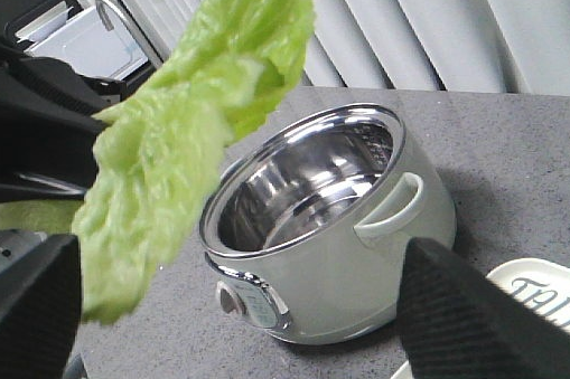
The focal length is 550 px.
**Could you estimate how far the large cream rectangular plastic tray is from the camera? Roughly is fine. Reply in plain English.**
In this image, the depth of the large cream rectangular plastic tray is roughly 45 centimetres.

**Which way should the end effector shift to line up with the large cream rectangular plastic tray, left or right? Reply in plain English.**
The side of the gripper that the large cream rectangular plastic tray is on is the right.

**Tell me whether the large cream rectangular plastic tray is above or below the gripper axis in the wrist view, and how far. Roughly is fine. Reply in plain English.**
In the gripper's frame, the large cream rectangular plastic tray sits relative to its pointing line, up or down, at 21 centimetres down.

